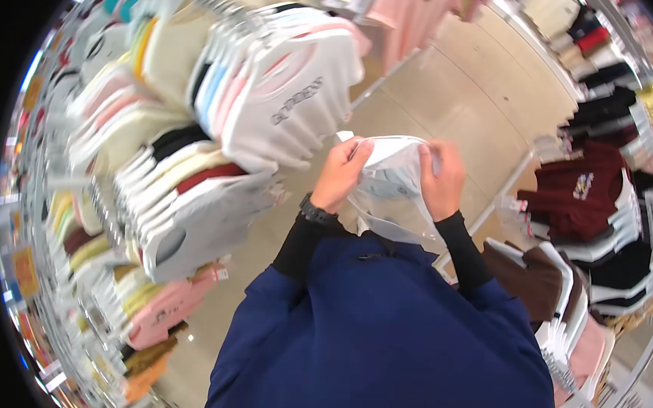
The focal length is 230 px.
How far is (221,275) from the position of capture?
0.975 meters

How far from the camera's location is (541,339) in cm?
29.6

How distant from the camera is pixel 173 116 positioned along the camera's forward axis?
0.486 meters

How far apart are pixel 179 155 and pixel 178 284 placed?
48.6 cm

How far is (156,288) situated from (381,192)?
78.4cm

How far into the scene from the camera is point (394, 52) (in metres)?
0.740

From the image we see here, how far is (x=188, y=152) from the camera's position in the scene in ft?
1.596

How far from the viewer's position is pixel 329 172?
1.120ft

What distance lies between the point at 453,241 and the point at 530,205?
2.371ft

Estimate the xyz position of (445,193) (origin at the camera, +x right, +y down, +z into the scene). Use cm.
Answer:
(17.3, -1.8, 31.0)

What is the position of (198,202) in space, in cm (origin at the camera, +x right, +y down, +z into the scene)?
(-27.6, -0.8, 45.0)

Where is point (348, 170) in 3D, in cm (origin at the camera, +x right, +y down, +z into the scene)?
(3.2, -4.9, 33.4)

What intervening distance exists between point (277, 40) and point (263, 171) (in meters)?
0.344

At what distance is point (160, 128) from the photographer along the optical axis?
49.3cm

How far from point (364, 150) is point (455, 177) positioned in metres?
0.141

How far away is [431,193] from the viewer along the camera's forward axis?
320 millimetres

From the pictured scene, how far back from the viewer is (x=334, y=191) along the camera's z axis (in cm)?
33.4
